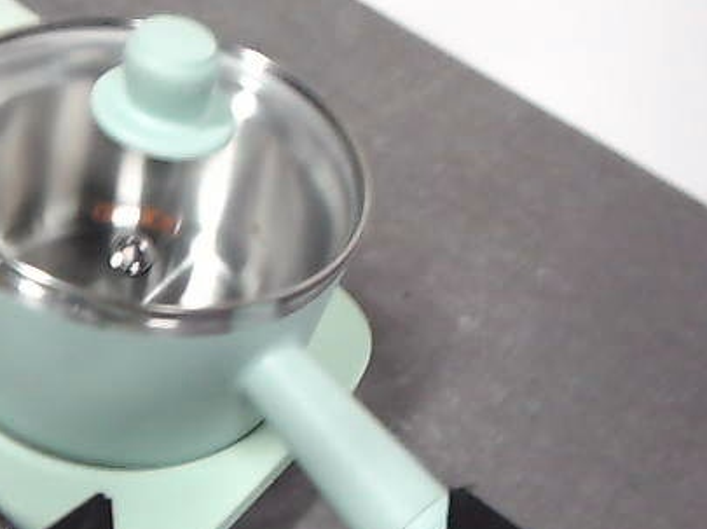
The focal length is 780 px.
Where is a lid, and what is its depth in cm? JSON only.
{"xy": [74, 205], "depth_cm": 31.2}
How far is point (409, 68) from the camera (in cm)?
66.6
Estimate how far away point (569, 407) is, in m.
0.454
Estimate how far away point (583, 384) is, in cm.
46.9
